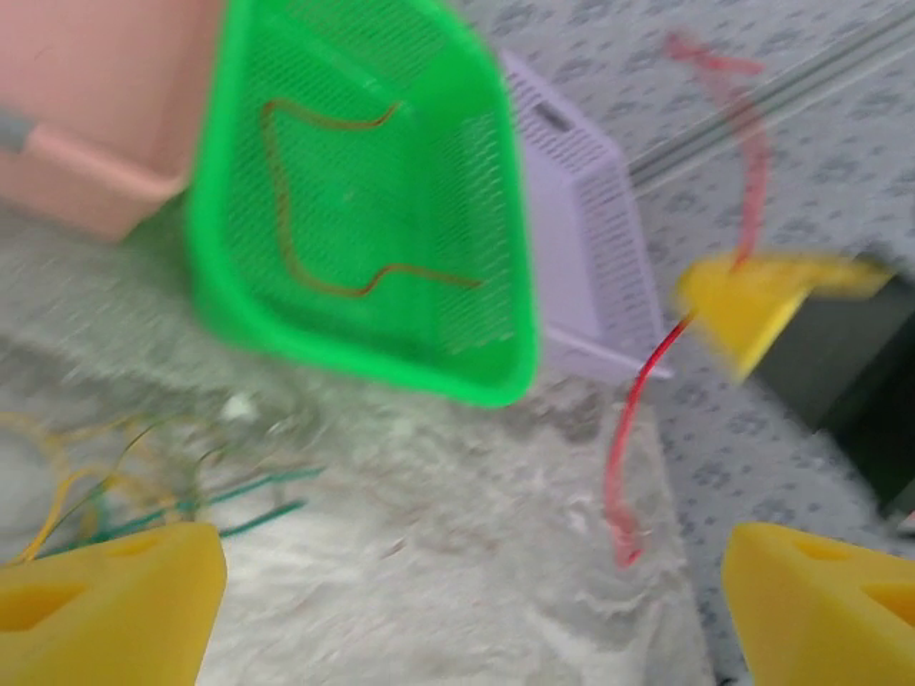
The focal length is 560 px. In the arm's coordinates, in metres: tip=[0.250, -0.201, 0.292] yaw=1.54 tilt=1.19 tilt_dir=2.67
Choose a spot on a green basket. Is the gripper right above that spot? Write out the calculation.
Green basket: at (312, 199)
Spot straight below the gripper: (47, 633)
Offset right in the picture ≈ 0.073 m
Offset up in the picture ≈ 0.310 m
Picture right, in the arm's axes = (cos(yaw), sin(yaw)) = (cos(1.54), sin(1.54)) = (0.031, 1.000)
Picture up, in the arm's axes = (-sin(yaw), cos(yaw)) = (-1.000, 0.031)
Move = offset right × picture right + offset up × picture up = 0.073 × (0.031, 1.000) + 0.310 × (-1.000, 0.031) = (-0.308, 0.083) m
Target = tip + move = (0.250, -0.201) + (-0.308, 0.083) = (-0.058, -0.118) m
Distance to move = √((-0.308)² + 0.083²) = 0.319 m
Lined up (within 0.02 m)? 0.319 ≥ 0.02, so no
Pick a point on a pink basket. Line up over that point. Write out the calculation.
Pink basket: at (103, 77)
Spot straight below the gripper: (47, 633)
Offset right in the picture ≈ -0.080 m, after correcting for the viewing angle (in raw pixels, the point is right of the landing spot)
Offset up in the picture ≈ 0.309 m
Picture right, in the arm's axes = (cos(yaw), sin(yaw)) = (cos(1.54), sin(1.54)) = (0.031, 1.000)
Picture up, in the arm's axes = (-sin(yaw), cos(yaw)) = (-1.000, 0.031)
Move = offset right × picture right + offset up × picture up = -0.080 × (0.031, 1.000) + 0.309 × (-1.000, 0.031) = (-0.311, -0.070) m
Target = tip + move = (0.250, -0.201) + (-0.311, -0.070) = (-0.061, -0.271) m
Distance to move = √((-0.311)² + (-0.070)²) = 0.319 m
Lined up already (within 0.02 m)? 0.319 ≥ 0.02, so no
